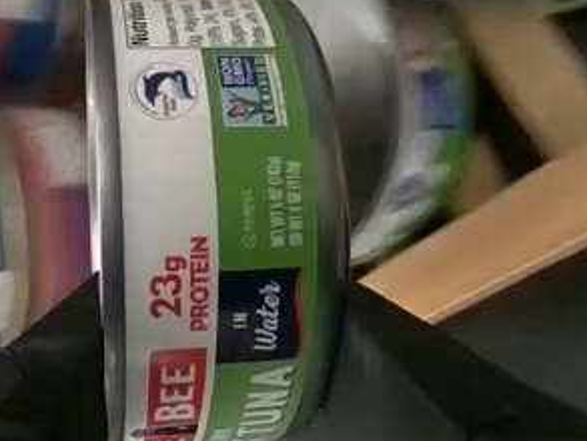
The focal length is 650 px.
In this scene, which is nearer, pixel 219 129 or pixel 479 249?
pixel 219 129

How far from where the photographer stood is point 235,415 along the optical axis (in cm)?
9.5

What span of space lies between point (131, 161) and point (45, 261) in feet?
0.306

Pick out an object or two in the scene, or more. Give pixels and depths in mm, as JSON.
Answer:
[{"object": "tin", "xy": [209, 199], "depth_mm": 82}]

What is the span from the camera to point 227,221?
83 mm

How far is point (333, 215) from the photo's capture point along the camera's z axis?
8.9 centimetres

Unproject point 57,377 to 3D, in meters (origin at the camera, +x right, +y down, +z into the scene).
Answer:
(-0.025, 0.017, 0.066)

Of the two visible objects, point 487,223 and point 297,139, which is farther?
point 487,223

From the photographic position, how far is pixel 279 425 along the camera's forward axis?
100mm

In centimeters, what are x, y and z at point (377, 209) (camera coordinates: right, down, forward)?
(1.6, -0.2, 13.7)

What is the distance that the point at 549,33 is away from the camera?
0.149 metres

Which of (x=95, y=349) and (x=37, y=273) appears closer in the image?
(x=95, y=349)

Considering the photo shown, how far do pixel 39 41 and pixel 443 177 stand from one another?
14.1cm

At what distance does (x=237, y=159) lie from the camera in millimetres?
84

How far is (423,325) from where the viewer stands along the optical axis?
0.087m

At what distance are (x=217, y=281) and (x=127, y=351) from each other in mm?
15

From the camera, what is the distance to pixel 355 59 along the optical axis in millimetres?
130

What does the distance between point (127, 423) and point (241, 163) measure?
3.9 cm
